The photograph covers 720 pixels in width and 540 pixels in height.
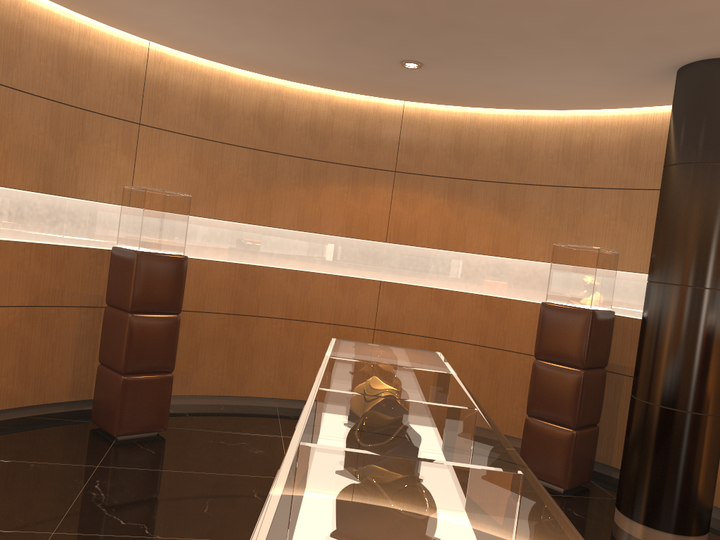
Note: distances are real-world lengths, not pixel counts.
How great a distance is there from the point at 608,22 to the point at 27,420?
5.21 metres

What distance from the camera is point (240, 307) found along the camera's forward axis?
20.6ft

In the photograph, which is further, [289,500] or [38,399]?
[38,399]

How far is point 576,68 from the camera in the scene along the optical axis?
4739mm

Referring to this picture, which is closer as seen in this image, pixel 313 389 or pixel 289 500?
pixel 289 500

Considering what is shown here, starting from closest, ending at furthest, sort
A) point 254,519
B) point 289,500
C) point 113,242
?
1. point 289,500
2. point 254,519
3. point 113,242

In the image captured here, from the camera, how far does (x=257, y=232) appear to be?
6296mm

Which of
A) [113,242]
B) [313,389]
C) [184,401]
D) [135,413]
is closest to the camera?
[313,389]

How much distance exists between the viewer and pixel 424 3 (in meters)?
3.91

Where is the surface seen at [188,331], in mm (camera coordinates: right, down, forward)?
(-1665, 598, 6063)

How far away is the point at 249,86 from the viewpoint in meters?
6.15

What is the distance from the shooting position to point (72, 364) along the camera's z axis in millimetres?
5389

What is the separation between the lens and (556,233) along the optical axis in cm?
603

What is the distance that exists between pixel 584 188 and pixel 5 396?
17.5 feet

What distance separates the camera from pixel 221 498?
4063 mm

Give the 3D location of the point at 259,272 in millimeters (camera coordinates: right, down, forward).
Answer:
(-1017, 25, 6329)

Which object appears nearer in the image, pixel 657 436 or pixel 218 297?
pixel 657 436

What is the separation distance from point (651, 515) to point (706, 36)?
3144 millimetres

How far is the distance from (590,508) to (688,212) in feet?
7.62

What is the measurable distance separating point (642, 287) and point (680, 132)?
1637mm

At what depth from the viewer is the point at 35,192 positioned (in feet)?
16.3

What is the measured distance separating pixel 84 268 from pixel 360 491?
477cm

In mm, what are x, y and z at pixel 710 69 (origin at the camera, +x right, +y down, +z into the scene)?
(2360, -1347, 4198)
